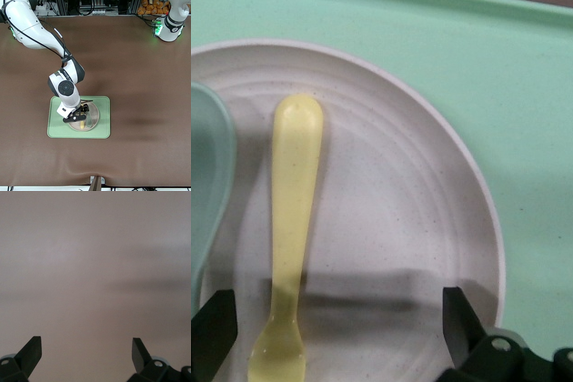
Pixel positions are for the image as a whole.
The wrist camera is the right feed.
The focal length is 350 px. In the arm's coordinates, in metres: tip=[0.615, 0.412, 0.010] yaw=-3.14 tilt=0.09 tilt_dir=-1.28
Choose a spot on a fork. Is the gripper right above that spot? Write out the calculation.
Fork: pixel (294, 220)
Where the gripper would land: (340, 293)
Error right in the picture ~ -0.018 m
Error up in the picture ~ 0.037 m
Picture right, in the arm's axes = (cos(yaw), sin(yaw)) = (cos(-3.14), sin(-3.14)) = (-1.000, -0.002)
Picture up, in the arm's axes = (-sin(yaw), cos(yaw)) = (0.002, -1.000)
Move = error right * picture right + error up * picture up = -0.018 * (-1.000, -0.002) + 0.037 * (0.002, -1.000) = (0.018, -0.037) m
New position = tip + move = (0.615, 0.412) + (0.018, -0.037) = (0.633, 0.375) m
Length of the move = sqrt(0.018**2 + (-0.037)**2) = 0.041 m
Lined up (within 0.02 m)? 0.041 >= 0.02, so no
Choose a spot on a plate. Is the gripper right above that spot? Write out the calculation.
Plate: pixel (397, 220)
Where the gripper would land: (340, 293)
Error right in the picture ~ 0.028 m
Error up in the picture ~ 0.035 m
Picture right, in the arm's axes = (cos(yaw), sin(yaw)) = (cos(-3.14), sin(-3.14)) = (-1.000, -0.002)
Picture up, in the arm's axes = (-sin(yaw), cos(yaw)) = (0.002, -1.000)
Move = error right * picture right + error up * picture up = 0.028 * (-1.000, -0.002) + 0.035 * (0.002, -1.000) = (-0.028, -0.035) m
New position = tip + move = (0.615, 0.412) + (-0.028, -0.035) = (0.587, 0.377) m
Length of the move = sqrt((-0.028)**2 + (-0.035)**2) = 0.045 m
Lined up (within 0.02 m)? 0.045 >= 0.02, so no
